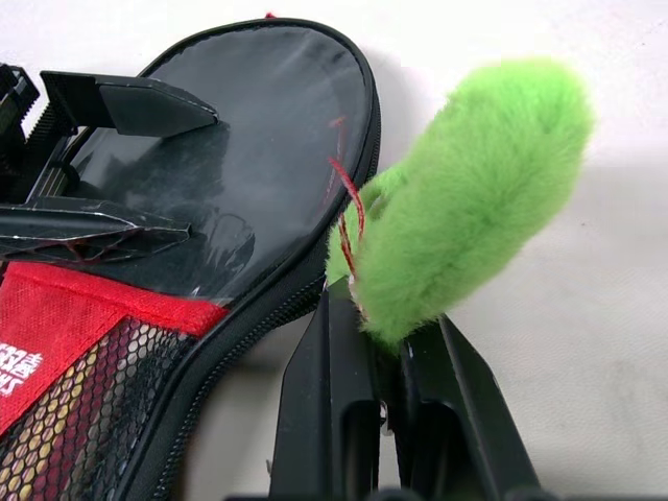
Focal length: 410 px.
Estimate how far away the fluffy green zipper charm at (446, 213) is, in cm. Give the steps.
Physical size ~ 4.7 cm
Opposite edges: (360, 307), (576, 75)
Size in pixels = sqrt((576 - 360)**2 + (307 - 75)**2) = 317 px
Depth = focal length * physical size / size in pixels = 410 * 4.7 / 317 = 6.1 cm
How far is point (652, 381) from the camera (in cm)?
10.8
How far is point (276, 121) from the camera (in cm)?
16.9
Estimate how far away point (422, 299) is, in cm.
6.3
